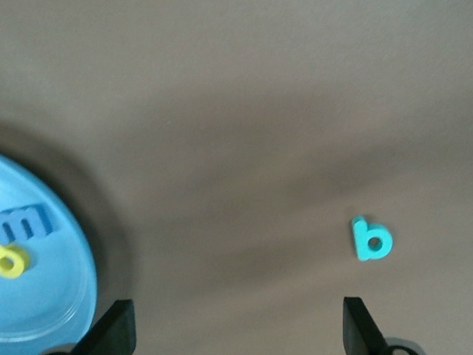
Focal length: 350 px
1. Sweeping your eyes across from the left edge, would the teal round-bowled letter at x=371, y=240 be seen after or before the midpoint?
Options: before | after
after
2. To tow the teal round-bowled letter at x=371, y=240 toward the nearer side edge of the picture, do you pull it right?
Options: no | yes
yes
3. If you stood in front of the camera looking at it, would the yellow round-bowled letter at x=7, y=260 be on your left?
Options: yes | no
no
